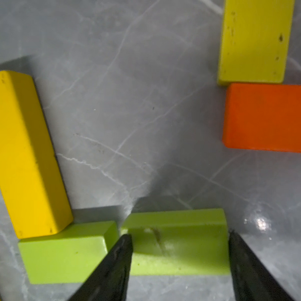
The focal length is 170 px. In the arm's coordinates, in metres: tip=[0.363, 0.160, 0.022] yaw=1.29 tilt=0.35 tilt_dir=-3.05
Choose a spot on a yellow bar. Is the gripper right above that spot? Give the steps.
Yellow bar: pixel (15, 153)
Where the gripper would land: (173, 244)
Gap right in the image ~ -0.091 m
Gap up in the image ~ 0.047 m
Image right, in the arm's axes = (cos(yaw), sin(yaw)) = (cos(1.29), sin(1.29)) = (0.277, 0.961)
Image up, in the arm's axes = (-sin(yaw), cos(yaw)) = (-0.961, 0.277)
Move = gap right * image right + gap up * image up = -0.091 * (0.277, 0.961) + 0.047 * (-0.961, 0.277) = (-0.070, -0.074) m
Goal = tip + move = (0.363, 0.160) + (-0.070, -0.074) = (0.293, 0.086) m
Distance to move = sqrt((-0.070)**2 + (-0.074)**2) = 0.102 m
Lined up (within 0.02 m)? 0.102 >= 0.02, so no
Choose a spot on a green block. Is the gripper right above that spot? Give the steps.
Green block: pixel (177, 261)
Where the gripper would land: (173, 244)
Gap right in the image ~ 0.003 m
Gap up in the image ~ -0.004 m
Image right, in the arm's axes = (cos(yaw), sin(yaw)) = (cos(1.29), sin(1.29)) = (0.277, 0.961)
Image up, in the arm's axes = (-sin(yaw), cos(yaw)) = (-0.961, 0.277)
Move = gap right * image right + gap up * image up = 0.003 * (0.277, 0.961) + (-0.004) * (-0.961, 0.277) = (0.005, 0.002) m
Goal = tip + move = (0.363, 0.160) + (0.005, 0.002) = (0.368, 0.162) m
Distance to move = sqrt(0.005**2 + 0.002**2) = 0.005 m
Lined up (within 0.02 m)? 0.005 < 0.02, so yes
